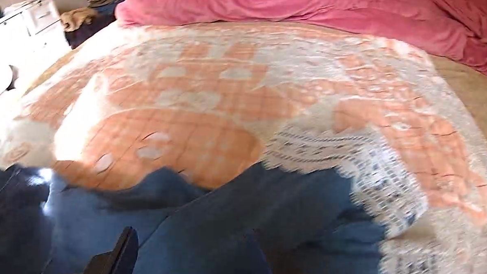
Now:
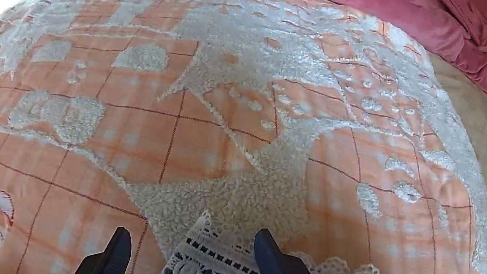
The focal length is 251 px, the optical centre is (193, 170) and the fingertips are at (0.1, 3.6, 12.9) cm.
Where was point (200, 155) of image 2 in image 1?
[277, 110]
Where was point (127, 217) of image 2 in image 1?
[244, 133]
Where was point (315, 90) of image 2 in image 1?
[337, 83]
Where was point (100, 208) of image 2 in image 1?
[228, 131]
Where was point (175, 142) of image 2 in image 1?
[263, 106]
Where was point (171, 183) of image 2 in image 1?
[264, 120]
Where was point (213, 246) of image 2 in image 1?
[289, 131]
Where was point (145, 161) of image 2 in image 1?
[250, 113]
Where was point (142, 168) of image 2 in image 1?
[249, 115]
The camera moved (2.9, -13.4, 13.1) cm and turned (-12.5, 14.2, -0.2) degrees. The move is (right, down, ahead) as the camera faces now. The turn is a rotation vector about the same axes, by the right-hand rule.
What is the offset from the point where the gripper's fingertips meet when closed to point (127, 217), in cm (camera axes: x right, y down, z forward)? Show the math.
Same point in image 1: (244, 133)
Lens distortion: small
Corrected for the turn = (244, 133) rotated by (12.5, -14.2, 0.2) degrees = (182, 75)
Disparity in y = 75 - 217 = -142 px
Pixels from centre = 75 - 170 = -95 px
Depth = (focal length × move down - pixels from centre × move ahead) / disparity = (251 × (-13.4) - (-95) × 13.1) / (-142) = (-3363.4 - (-1244.5)) / (-142) = -2118.9 / (-142) = 14.9 cm
Right of the camera ≈ -4.1 cm
Down from the camera ≈ 2.9 cm
From the fingertips = (right, down, depth) - fingertips = (-4.1, 2.9, 14.9) - (0.1, 3.6, 12.9) = (-4.2, -0.7, 2.0) cm
Between the fingers? no
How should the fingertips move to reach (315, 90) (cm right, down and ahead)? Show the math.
Same point in image 1: (337, 83)
Lens distortion: too large to triangulate
Depth by eye ≈ 20.1 cm
Right of the camera ≈ 11.1 cm
Down from the camera ≈ -7.3 cm
From the fingertips = (right, down, depth) - fingertips = (11.1, -7.3, 20.1) - (0.1, 3.6, 12.9) = (11.0, -10.9, 7.2) cm
Between the fingers? no
